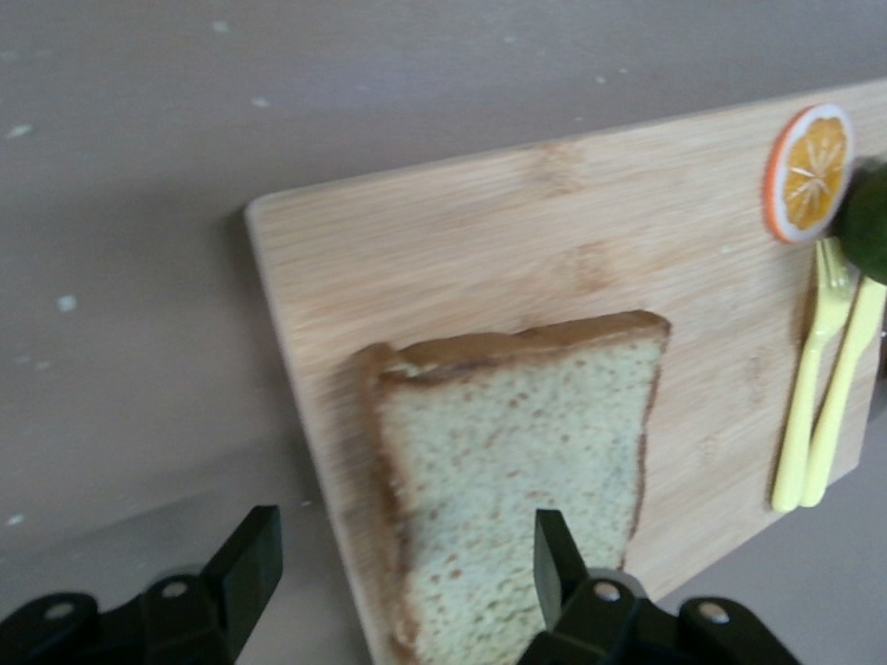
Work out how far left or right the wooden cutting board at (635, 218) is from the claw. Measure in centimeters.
8.1 cm right.

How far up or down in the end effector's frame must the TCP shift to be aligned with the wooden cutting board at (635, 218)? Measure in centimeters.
9.8 cm up.

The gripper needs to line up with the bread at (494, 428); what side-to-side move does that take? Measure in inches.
1.0 in right.

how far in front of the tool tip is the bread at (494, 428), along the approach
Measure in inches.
Approximately 0.5 in.

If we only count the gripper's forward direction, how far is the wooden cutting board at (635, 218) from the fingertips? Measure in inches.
Approximately 1.8 in.

